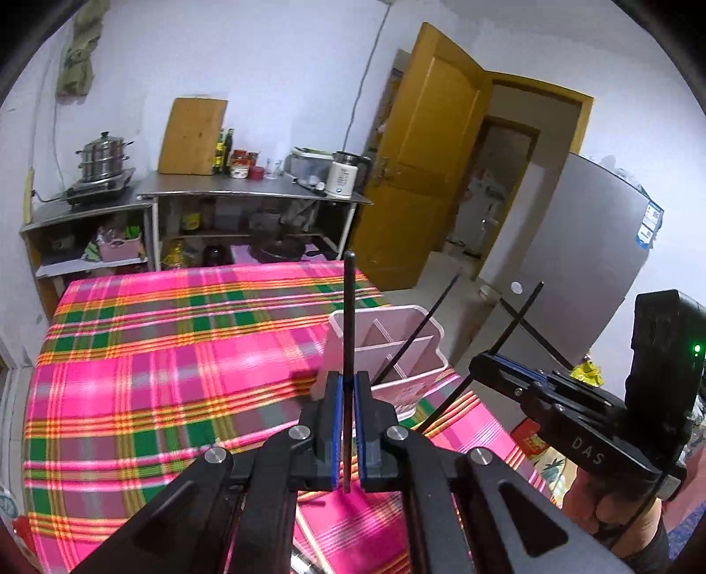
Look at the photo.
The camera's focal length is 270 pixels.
Input: Need the farther of the yellow door at (423, 145) and the grey fridge at (574, 247) from the camera. Reply in plain English.
Output: Measured from the camera, the farther of the yellow door at (423, 145) and the grey fridge at (574, 247) is the yellow door.
Input: The black chopstick at (348, 317): less than 5.5 cm from camera? Write 1 for yes and 0 for no.
Output: 0
Input: What's the z-distance of the spot at (225, 220) from the camera? Reply in plain English.
Output: From the look of it, the spot at (225, 220) is 138.1 cm from the camera.
Input: Please determine how far apart the yellow door at (423, 145) and the black chopstick at (348, 317) are. Reply in plain English.
Output: A string stretched from the yellow door at (423, 145) to the black chopstick at (348, 317) would measure 176.1 cm.
